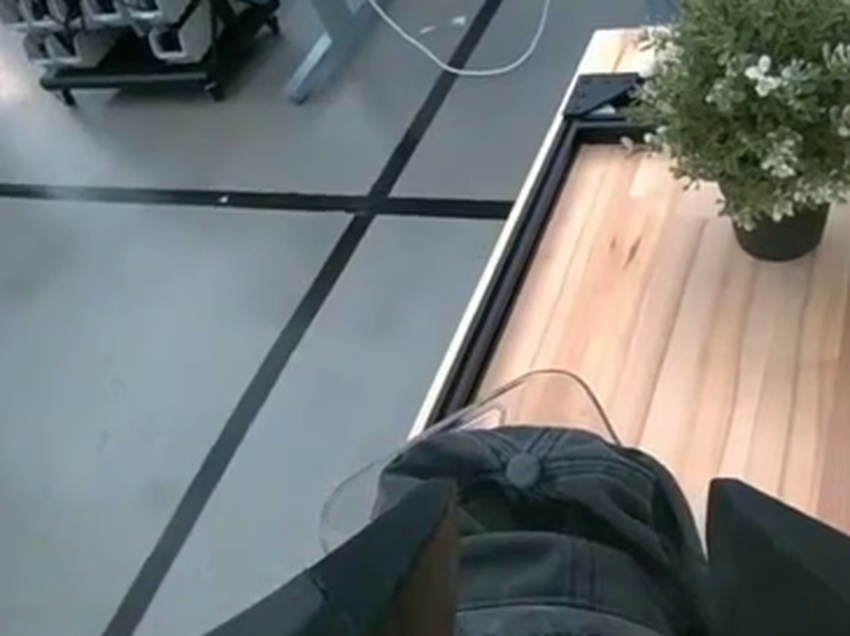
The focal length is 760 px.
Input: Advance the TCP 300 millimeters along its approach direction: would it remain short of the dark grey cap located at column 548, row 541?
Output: no
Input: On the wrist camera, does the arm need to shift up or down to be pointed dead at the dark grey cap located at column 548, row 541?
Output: down
